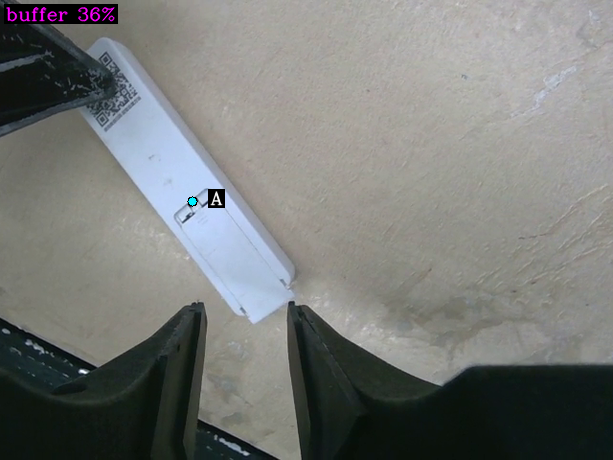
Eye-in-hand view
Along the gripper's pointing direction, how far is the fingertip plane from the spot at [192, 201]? Around 0.068 m to go.
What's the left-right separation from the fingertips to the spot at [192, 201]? Maybe 0.027 m to the left.
